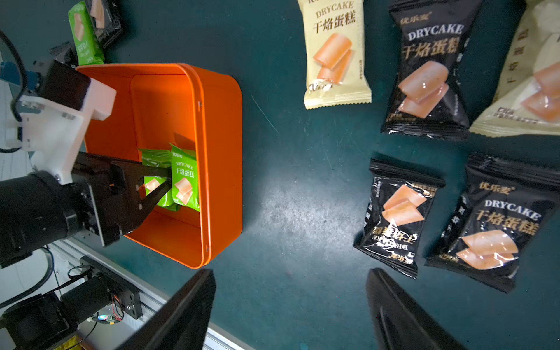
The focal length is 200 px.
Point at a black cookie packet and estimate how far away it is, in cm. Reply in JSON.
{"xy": [403, 190], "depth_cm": 15.2}
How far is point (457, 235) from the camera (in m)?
0.145
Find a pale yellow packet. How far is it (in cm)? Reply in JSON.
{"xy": [333, 21], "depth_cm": 14.8}
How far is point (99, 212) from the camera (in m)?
0.166
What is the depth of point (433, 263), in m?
0.163
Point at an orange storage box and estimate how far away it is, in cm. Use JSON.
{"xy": [178, 102], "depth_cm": 24.6}
